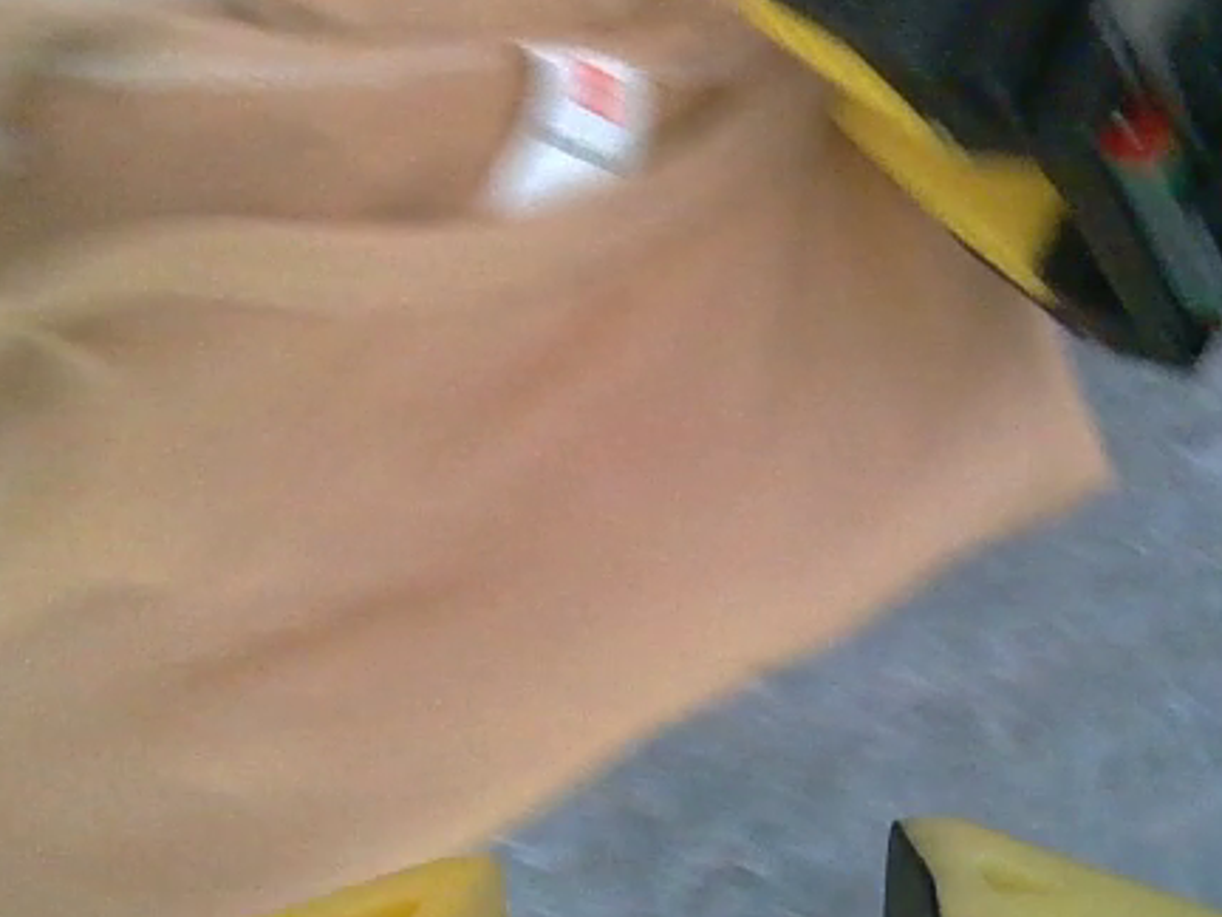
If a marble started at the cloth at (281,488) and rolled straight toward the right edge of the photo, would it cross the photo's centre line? Yes.
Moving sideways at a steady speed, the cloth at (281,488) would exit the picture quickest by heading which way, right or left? Left.
